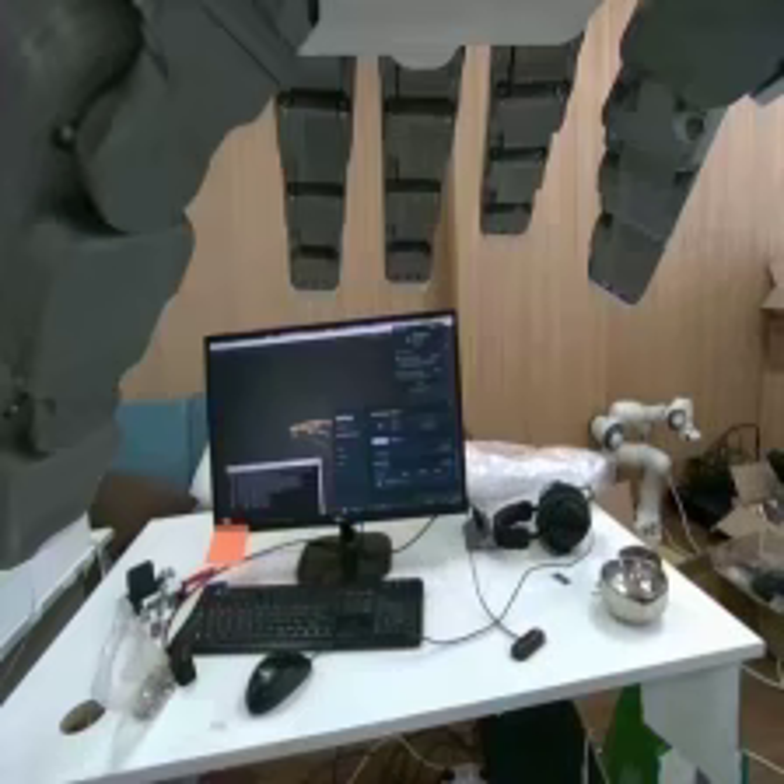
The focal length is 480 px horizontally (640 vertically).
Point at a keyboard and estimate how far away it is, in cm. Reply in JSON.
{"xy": [383, 617], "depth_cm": 85.4}
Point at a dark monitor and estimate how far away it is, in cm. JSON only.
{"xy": [348, 421], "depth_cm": 102.2}
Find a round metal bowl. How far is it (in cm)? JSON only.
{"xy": [635, 593], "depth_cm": 80.6}
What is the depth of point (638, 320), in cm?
287.0
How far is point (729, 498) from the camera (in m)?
2.860
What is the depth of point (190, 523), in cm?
133.2
